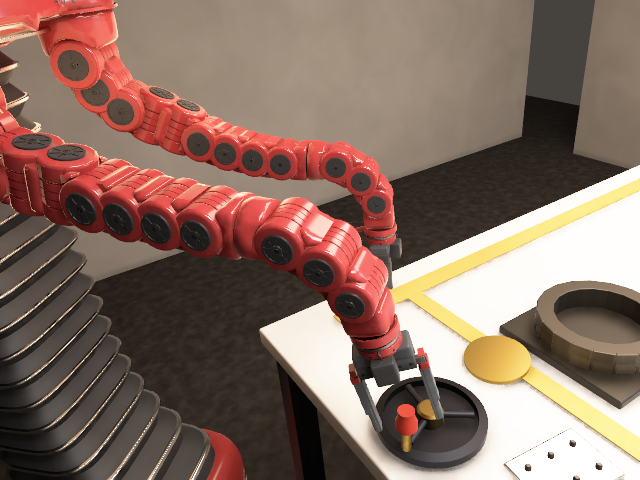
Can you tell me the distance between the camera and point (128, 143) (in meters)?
2.685

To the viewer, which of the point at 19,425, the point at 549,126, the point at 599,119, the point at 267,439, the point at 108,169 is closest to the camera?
the point at 108,169

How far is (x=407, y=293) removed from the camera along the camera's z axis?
48.15 inches

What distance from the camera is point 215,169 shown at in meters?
2.984

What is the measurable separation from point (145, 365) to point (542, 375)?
171.6 centimetres

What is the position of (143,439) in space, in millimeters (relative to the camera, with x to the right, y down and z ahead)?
(-458, 517, 1384)

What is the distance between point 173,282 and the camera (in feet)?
9.129

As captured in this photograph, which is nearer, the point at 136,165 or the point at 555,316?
the point at 555,316

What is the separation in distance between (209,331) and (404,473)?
1691mm

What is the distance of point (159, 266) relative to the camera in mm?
2943

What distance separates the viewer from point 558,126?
4.384 metres

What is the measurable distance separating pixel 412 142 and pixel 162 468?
281.8 cm

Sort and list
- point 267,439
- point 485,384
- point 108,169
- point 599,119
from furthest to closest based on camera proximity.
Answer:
1. point 599,119
2. point 267,439
3. point 485,384
4. point 108,169

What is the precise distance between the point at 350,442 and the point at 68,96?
2221mm

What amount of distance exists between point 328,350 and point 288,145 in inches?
16.70

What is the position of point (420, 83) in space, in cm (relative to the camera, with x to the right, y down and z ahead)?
(66.3, -103.2, 351.8)

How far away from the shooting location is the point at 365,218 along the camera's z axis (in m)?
1.110

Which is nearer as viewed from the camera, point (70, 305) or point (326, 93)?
point (70, 305)

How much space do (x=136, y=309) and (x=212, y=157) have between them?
1.724 metres

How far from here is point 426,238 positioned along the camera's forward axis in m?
2.950

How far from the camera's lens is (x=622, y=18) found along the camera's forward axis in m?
3.254

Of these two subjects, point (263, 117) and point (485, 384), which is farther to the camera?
point (263, 117)

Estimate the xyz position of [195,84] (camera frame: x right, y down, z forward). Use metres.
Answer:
(-0.642, -0.802, 2.750)
